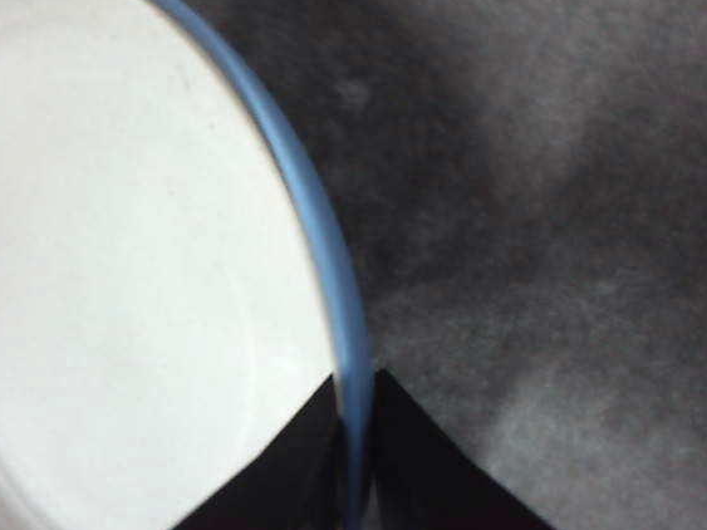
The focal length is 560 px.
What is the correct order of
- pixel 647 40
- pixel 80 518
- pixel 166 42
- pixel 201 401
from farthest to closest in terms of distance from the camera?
1. pixel 80 518
2. pixel 201 401
3. pixel 166 42
4. pixel 647 40

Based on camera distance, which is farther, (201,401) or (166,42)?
(201,401)

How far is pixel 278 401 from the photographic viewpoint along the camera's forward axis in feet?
0.472

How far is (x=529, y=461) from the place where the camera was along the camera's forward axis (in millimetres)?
132

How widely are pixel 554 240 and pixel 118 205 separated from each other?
113 mm

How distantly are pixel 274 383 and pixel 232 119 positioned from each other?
65 millimetres

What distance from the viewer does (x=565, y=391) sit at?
0.125 metres

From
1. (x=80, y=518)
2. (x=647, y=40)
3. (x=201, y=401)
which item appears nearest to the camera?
(x=647, y=40)

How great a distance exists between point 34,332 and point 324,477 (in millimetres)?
137

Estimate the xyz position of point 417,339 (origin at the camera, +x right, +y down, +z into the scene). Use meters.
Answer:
(0.016, 0.018, 0.138)

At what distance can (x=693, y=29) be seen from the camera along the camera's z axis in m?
0.102

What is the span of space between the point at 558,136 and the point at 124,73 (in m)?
0.102

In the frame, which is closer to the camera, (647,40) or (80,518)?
(647,40)

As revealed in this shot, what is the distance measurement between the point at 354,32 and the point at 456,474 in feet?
0.321

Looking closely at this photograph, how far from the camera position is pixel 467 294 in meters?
0.130

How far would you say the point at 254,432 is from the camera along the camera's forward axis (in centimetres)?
15.0

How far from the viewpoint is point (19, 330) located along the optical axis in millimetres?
186

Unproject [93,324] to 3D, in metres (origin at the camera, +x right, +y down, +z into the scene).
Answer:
(-0.078, 0.018, 0.171)

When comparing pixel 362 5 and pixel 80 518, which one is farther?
pixel 80 518

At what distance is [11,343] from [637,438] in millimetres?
186

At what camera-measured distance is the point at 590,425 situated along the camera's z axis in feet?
0.408

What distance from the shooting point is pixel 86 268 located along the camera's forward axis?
0.167 m

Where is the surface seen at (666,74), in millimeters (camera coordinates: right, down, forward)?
(59, -36, 106)
